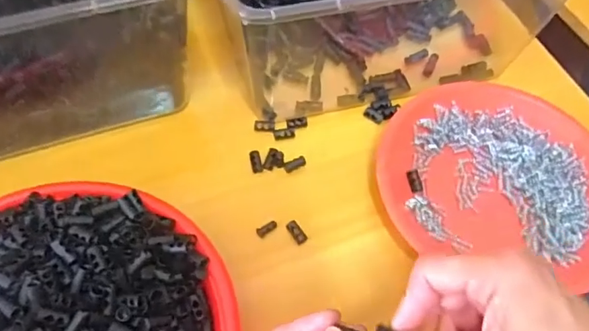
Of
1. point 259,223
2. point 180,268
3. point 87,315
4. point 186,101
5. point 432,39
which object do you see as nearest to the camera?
point 87,315

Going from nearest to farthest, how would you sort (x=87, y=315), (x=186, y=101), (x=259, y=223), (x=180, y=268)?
(x=87, y=315)
(x=180, y=268)
(x=259, y=223)
(x=186, y=101)

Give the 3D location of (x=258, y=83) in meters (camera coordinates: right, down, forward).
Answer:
(-0.033, -0.075, 0.449)

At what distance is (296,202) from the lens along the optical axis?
401 mm

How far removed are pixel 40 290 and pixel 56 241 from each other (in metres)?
0.032

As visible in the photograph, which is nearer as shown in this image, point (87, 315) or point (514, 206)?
point (87, 315)

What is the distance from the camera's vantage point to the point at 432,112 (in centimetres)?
43.4

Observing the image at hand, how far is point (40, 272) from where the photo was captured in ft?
1.011

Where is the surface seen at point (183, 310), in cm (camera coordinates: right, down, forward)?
(-7.6, 9.9, 33.8)

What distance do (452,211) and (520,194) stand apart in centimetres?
6.0

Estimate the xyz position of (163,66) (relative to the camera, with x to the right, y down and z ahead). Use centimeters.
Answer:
(-10.1, -7.6, 38.0)

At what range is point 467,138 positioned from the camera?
433mm

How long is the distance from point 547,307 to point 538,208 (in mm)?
198

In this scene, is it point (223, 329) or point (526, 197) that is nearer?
point (223, 329)

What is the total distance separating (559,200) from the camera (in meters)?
0.399

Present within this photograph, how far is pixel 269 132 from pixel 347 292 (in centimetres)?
15.3

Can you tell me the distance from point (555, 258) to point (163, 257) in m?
0.292

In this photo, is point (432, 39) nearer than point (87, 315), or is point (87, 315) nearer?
point (87, 315)

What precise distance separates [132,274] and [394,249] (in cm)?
19.5

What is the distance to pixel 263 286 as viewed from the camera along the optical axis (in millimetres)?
364

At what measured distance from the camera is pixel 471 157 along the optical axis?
1.393 ft

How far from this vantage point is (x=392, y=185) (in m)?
0.390

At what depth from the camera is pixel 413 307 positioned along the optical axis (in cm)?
26.2
